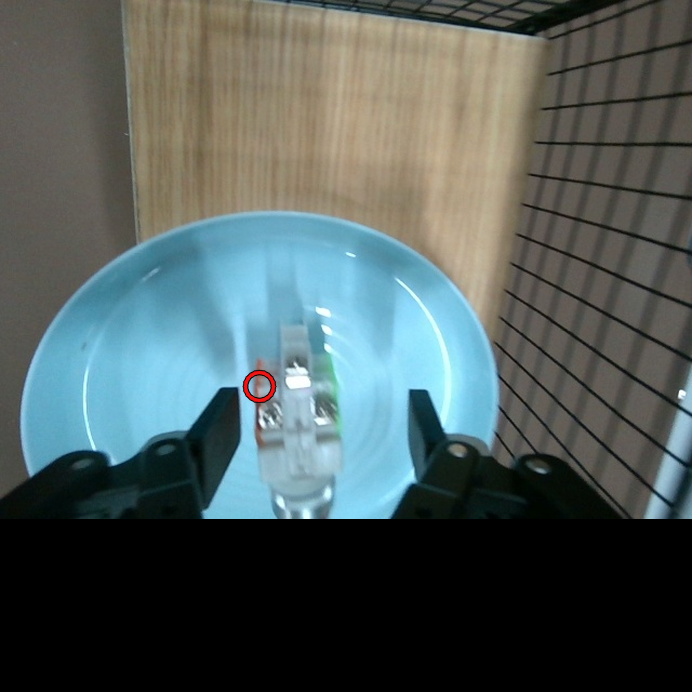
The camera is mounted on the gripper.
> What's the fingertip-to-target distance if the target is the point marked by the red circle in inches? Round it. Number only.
1
